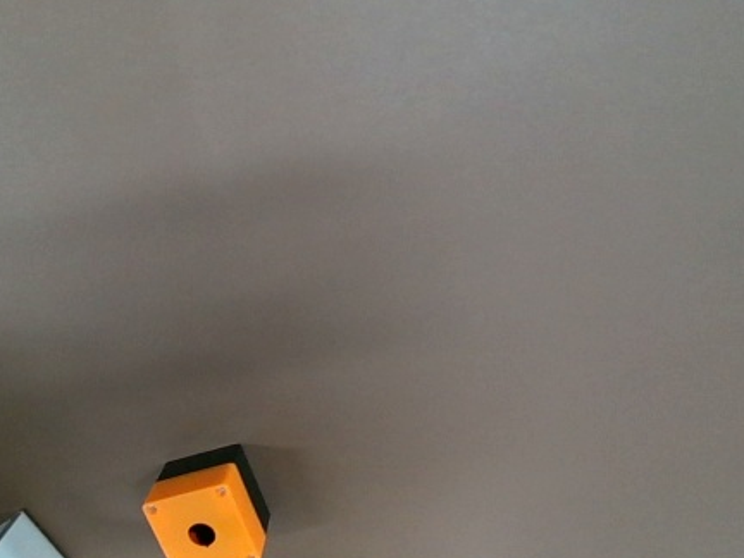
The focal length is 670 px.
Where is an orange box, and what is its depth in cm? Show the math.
Pixel: (204, 507)
Edges: (152, 530), (262, 500)
Size in the image = sqrt((262 - 152)^2 + (530 - 500)^2) = 114 px
Physical size ≈ 9.0 cm
Distance from the camera = focal length * physical size / size in the image = 670 * 9.0 / 114 = 52.9 cm
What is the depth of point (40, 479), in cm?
58.1
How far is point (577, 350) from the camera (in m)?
0.524
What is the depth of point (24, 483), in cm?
58.3
